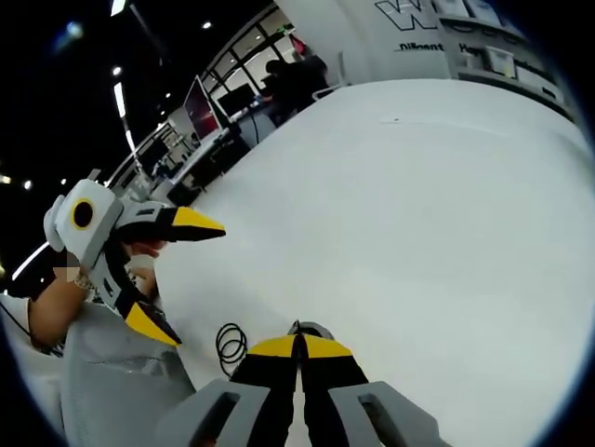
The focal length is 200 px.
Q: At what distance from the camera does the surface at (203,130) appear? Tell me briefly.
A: About 659 millimeters from the camera.
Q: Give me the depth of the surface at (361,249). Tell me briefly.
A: Maybe 193 millimeters.
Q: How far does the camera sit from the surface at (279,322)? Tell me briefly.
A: Around 183 millimeters.
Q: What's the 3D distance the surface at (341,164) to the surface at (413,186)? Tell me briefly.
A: Roughly 136 millimeters.
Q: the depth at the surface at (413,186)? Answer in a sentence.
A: The depth is 209 millimeters.
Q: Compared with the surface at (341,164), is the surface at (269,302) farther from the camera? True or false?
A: False
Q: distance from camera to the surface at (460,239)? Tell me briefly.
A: Estimated at 142 millimeters.
